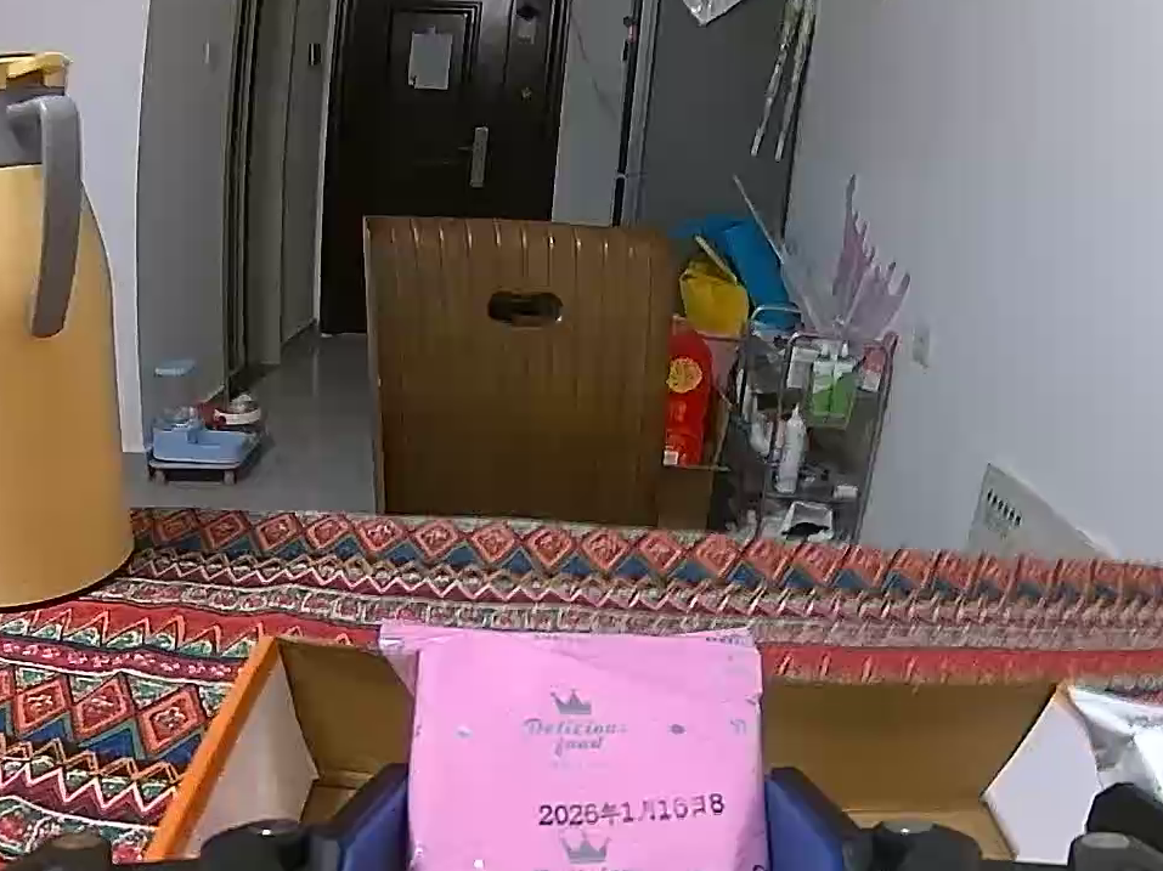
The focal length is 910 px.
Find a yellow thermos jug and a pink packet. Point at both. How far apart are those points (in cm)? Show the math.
Yellow thermos jug: at (4, 270), depth ≈ 37.5 cm
Pink packet: at (585, 791), depth ≈ 13.8 cm
Gap across the image ≈ 35.3 cm
Depth gap = 37.5 − 13.8 = 23.7 cm
Straight-line distance = √(gap across the image² + depth gap²) = √(35.3² + 23.7²) = 42.5 cm
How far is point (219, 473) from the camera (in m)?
2.59
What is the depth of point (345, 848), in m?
0.11
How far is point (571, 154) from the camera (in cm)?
430.5
